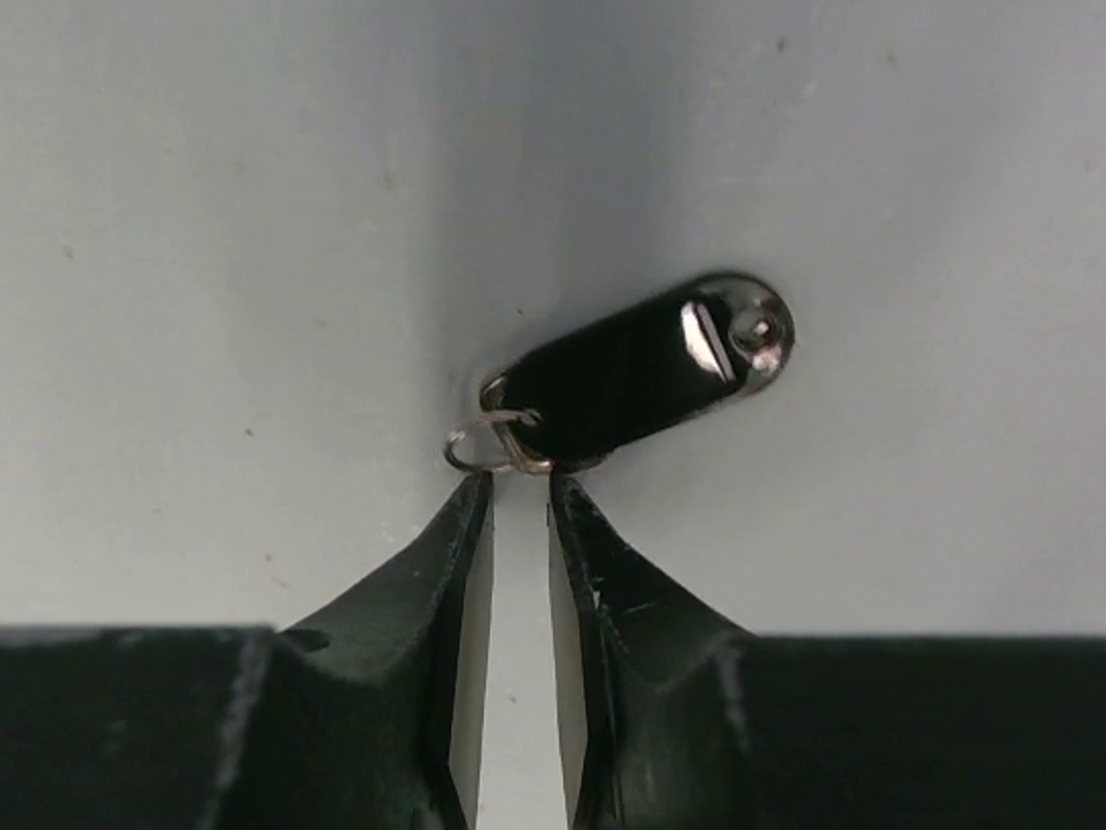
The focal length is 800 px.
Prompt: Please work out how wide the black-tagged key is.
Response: About 0.9 inches

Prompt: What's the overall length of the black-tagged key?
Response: About 2.1 inches

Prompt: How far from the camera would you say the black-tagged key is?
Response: About 5.1 inches

